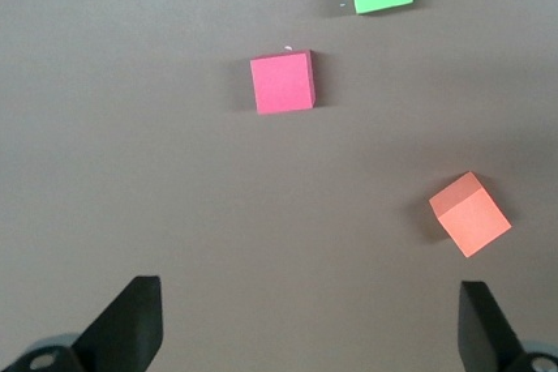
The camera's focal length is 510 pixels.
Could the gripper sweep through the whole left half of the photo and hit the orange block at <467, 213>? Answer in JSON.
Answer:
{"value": "no"}
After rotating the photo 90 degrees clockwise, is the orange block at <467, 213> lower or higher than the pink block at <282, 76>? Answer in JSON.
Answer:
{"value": "lower"}
